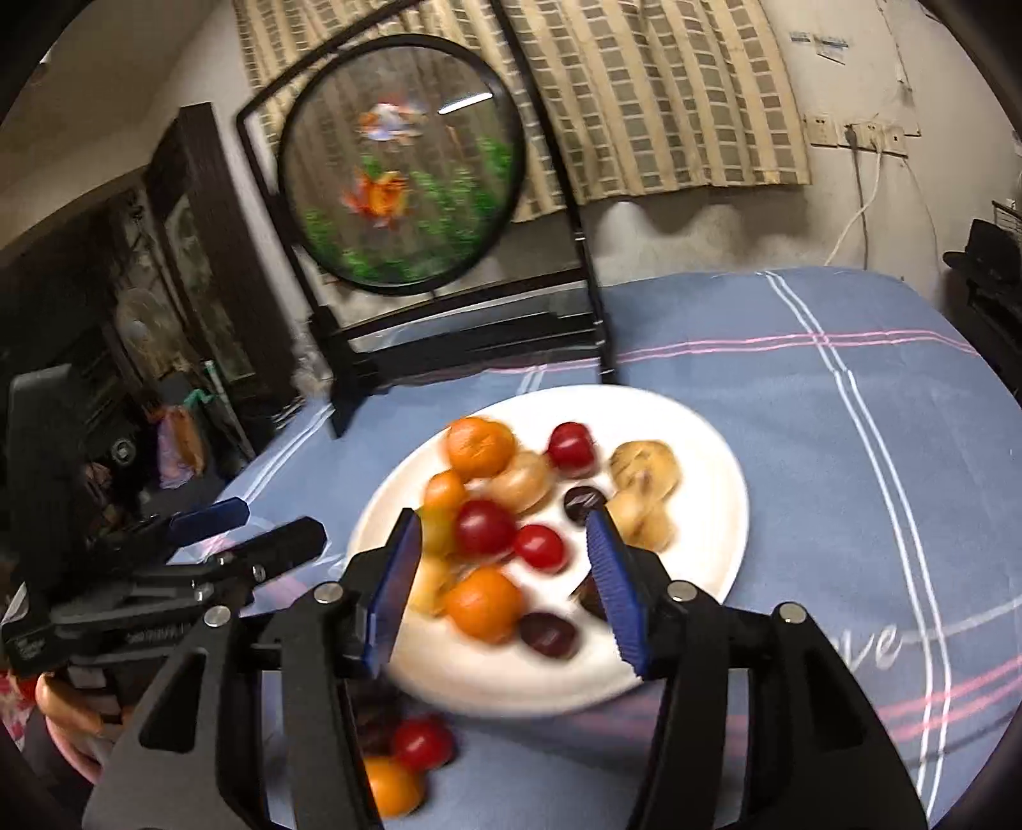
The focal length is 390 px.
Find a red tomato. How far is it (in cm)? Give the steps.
Position in the image: (537, 543)
Endpoints: (519, 530), (564, 565)
Size in the image = √((564 - 519)² + (565 - 530)²) = 57 px
Actual size ≈ 3.3 cm
Depth = focal length · actual size / size in the image = 390 · 3.3 / 57 = 22.6 cm
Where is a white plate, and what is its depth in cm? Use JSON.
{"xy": [463, 675], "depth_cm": 17.3}
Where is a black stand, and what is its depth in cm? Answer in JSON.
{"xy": [359, 376], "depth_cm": 50.5}
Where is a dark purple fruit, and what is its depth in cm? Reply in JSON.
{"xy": [544, 632], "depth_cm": 16.5}
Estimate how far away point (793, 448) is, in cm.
21.8
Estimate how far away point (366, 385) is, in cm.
51.1
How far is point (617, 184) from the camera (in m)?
0.787
